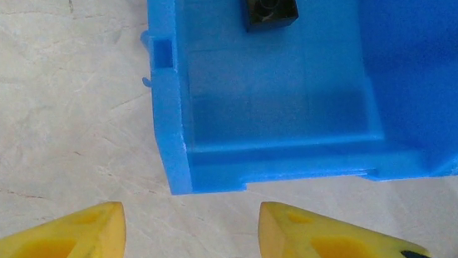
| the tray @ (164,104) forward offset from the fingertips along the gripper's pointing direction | 4.6 centimeters. |
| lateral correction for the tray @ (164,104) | Left. |
